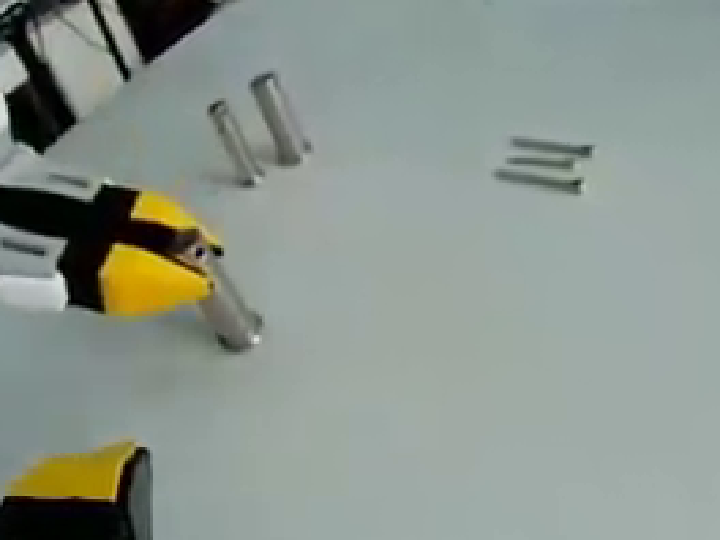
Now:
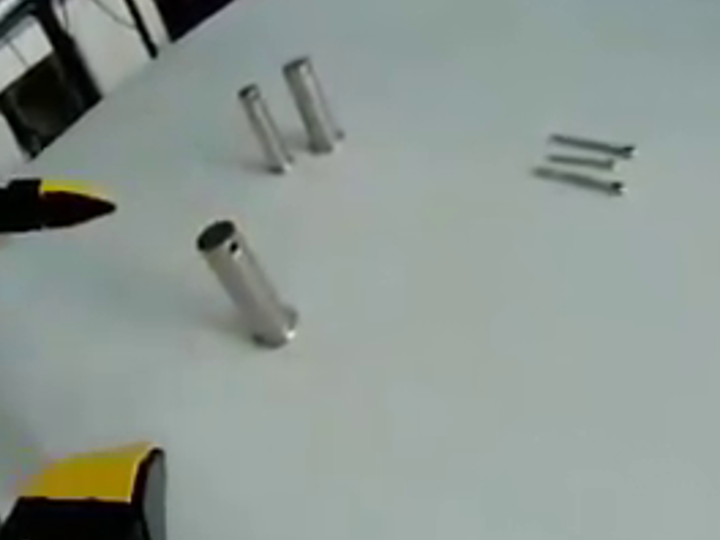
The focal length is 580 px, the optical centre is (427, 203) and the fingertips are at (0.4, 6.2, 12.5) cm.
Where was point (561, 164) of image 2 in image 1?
[520, 166]
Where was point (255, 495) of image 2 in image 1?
[230, 495]
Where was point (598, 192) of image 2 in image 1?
[561, 192]
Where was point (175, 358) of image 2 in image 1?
[146, 365]
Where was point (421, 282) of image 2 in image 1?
[388, 285]
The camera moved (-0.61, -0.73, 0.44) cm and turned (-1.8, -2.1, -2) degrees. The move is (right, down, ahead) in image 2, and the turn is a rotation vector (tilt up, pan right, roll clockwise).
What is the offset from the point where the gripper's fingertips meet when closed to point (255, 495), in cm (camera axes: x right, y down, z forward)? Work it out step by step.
In image 1: (230, 495)
Lens distortion: too large to triangulate
Estimated depth ≈ 20.4 cm
Right of the camera ≈ -6.9 cm
Down from the camera ≈ 11.7 cm
Offset = (right, down, depth) - fingertips = (-6.9, 11.7, 20.4) - (0.4, 6.2, 12.5) = (-7.3, 5.5, 7.9) cm
Between the fingers? no
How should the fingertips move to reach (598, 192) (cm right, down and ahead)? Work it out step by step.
In image 1: (561, 192)
Lens distortion: small
Without the rotation = (561, 192) rotated by (1.8, 2.1, 2) degrees = (584, 179)
Parallax in x = 584 - 598 = -14 px
Pixels from centre = 584 - 427 = 157 px
Depth = (focal length × move right - pixels from centre × move ahead) / parallax = (580 × (-0.61) - 157 × 0.44) / (-14) = (-353.8 - 69.08) / (-14) = -422.88 / (-14) = 30.2 cm
Right of the camera ≈ 9.2 cm
Down from the camera ≈ -0.6 cm
Offset = (right, down, depth) - fingertips = (9.2, -0.6, 30.2) - (0.4, 6.2, 12.5) = (8.8, -6.8, 17.7) cm
Between the fingers? no
